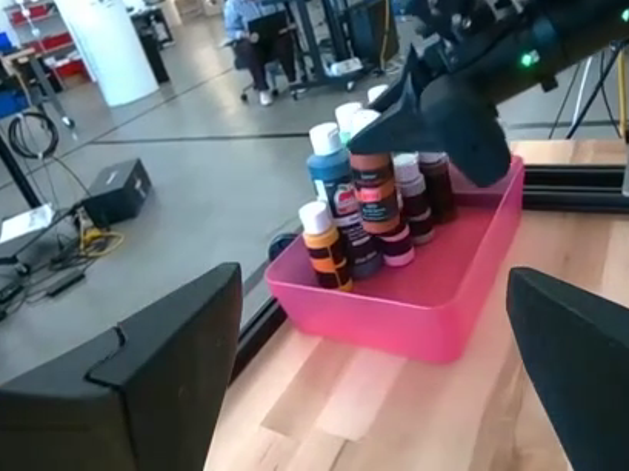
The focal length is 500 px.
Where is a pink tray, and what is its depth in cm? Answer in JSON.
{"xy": [409, 310], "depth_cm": 37.6}
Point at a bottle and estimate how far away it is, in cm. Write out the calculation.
Location: (328, 162)
Endpoints: (317, 127), (365, 278)
Size in pixels = sqrt((365 - 317)^2 + (278 - 127)^2) = 158 px
Actual size ≈ 16.1 cm
Distance from the camera = focal length * actual size / size in pixels = 500 * 16.1 / 158 = 50.9 cm
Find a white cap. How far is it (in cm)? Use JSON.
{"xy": [314, 211], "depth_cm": 47.4}
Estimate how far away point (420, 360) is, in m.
0.410
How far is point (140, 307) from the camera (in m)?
2.182
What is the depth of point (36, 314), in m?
2.345
